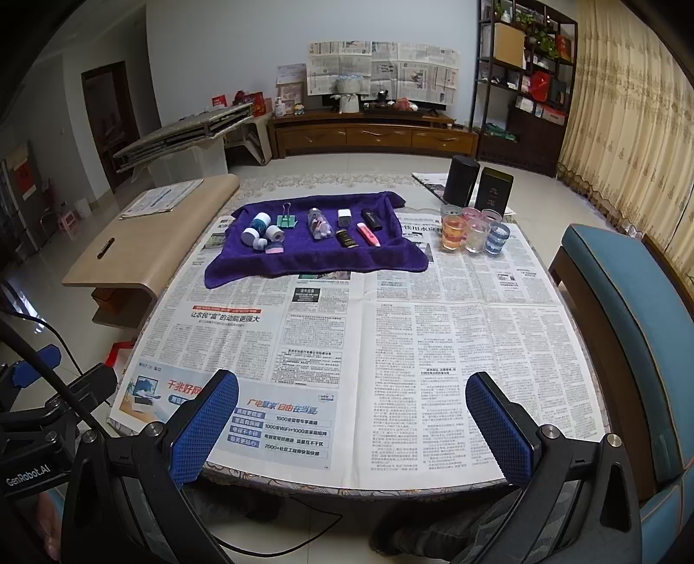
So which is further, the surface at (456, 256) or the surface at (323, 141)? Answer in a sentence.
The surface at (323, 141) is deeper.

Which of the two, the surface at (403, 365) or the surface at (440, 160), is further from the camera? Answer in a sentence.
The more distant is the surface at (440, 160).

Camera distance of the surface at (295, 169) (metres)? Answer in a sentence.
I'd estimate 1.886m.

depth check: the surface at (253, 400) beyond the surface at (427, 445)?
Yes

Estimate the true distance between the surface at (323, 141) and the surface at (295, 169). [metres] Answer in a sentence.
That's roughly 0.406m.

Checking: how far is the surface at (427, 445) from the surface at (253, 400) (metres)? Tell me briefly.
About 0.214m apart.

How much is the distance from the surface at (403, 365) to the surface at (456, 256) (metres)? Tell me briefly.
roughly 0.259m

